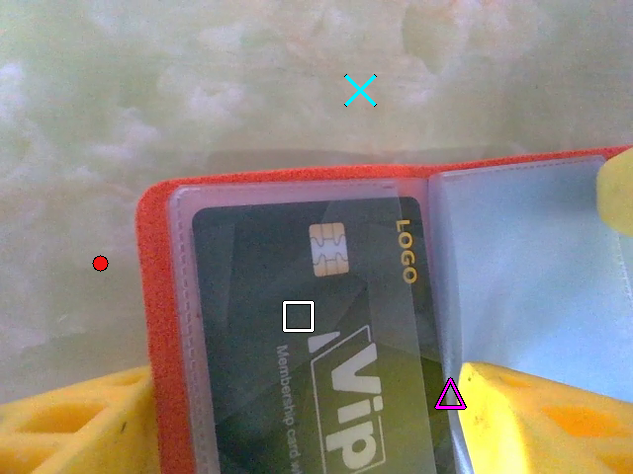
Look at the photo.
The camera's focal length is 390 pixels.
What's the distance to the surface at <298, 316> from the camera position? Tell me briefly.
79 mm.
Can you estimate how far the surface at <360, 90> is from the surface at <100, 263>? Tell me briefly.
It's about 82 mm.
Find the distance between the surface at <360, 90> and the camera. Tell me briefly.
Approximately 108 mm.
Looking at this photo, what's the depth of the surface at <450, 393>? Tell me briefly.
Estimated at 89 mm.
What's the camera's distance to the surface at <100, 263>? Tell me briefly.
Roughly 94 mm from the viewpoint.
